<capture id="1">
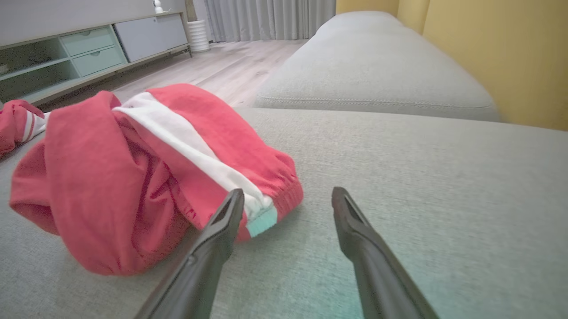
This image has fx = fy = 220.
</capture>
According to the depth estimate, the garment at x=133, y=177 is 0.124 m from the camera.
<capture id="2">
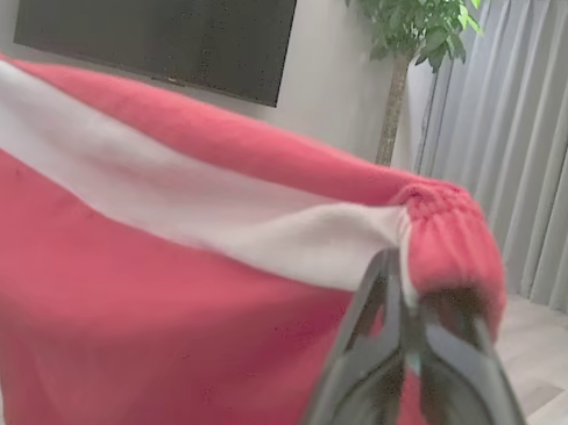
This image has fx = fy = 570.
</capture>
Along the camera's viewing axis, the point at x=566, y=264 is 3.333 m out.
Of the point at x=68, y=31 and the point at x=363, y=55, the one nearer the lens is the point at x=68, y=31.
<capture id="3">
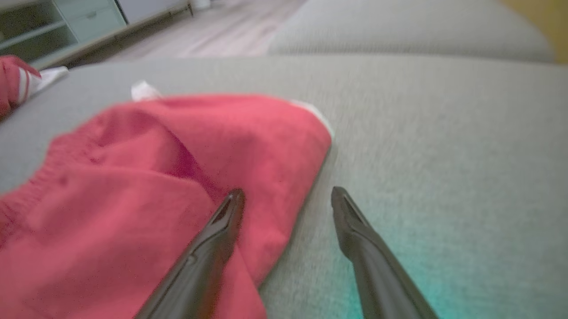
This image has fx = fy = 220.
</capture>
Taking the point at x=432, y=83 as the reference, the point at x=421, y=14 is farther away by 0.222 m.
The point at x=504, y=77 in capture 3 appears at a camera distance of 0.190 m.
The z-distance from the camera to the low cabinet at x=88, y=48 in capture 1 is 1.627 m.
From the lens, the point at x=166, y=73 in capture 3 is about 0.284 m away.
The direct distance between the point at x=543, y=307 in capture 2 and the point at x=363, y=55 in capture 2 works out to 1.951 m.
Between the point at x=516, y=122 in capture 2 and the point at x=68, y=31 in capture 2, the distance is 2.657 m.
